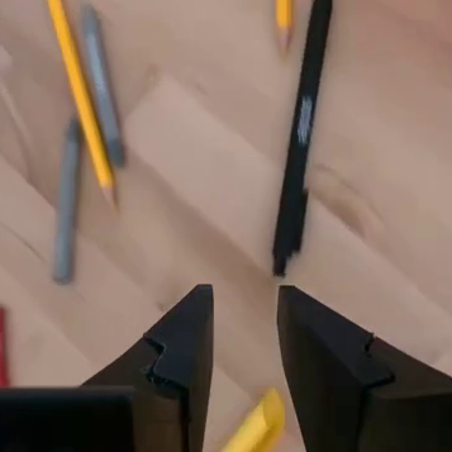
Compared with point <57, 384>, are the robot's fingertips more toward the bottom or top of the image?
top
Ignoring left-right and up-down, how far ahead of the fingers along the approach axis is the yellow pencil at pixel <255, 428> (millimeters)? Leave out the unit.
50
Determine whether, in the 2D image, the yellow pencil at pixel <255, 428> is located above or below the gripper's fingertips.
below
